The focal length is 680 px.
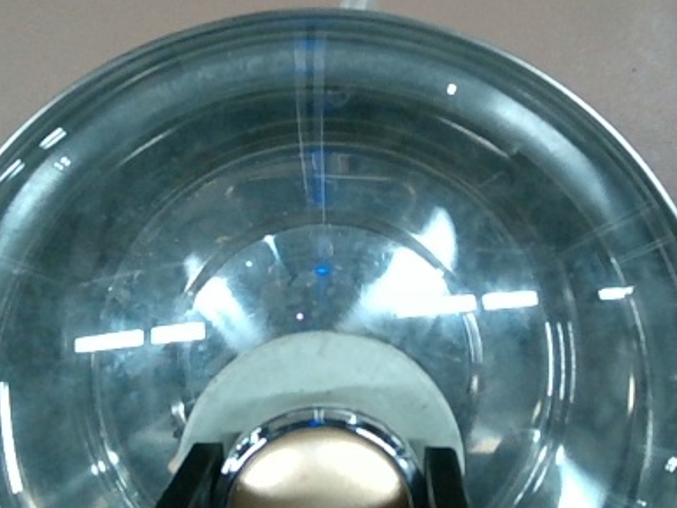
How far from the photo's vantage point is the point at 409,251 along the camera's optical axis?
0.21 m

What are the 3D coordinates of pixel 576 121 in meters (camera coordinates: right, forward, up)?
(0.069, 0.194, 0.038)

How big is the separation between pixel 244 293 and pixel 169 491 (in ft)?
0.27

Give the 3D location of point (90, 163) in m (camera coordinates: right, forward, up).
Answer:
(-0.072, 0.201, 0.026)

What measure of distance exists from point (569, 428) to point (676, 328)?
1.76 inches

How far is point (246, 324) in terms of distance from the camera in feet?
0.68

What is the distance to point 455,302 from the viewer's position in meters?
0.21

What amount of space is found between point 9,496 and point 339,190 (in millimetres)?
138

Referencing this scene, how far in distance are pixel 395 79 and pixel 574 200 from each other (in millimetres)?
64

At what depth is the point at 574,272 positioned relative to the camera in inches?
8.14

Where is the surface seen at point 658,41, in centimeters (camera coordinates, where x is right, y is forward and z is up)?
(15.8, 32.7, 10.5)

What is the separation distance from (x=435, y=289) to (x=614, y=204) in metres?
0.06

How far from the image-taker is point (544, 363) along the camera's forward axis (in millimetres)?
212

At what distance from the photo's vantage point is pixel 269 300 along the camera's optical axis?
20.8 cm

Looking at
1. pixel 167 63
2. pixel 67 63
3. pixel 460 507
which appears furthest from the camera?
pixel 67 63

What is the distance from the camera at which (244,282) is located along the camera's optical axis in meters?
0.21

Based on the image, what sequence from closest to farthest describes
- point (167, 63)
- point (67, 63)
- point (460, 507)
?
1. point (460, 507)
2. point (167, 63)
3. point (67, 63)

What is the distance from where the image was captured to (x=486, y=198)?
20.7 cm

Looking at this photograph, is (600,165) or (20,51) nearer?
(600,165)

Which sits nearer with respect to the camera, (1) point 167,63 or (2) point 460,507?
(2) point 460,507

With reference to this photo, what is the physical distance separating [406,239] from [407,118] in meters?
0.04

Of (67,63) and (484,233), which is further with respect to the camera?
(67,63)

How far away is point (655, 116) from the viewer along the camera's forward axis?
32.7cm
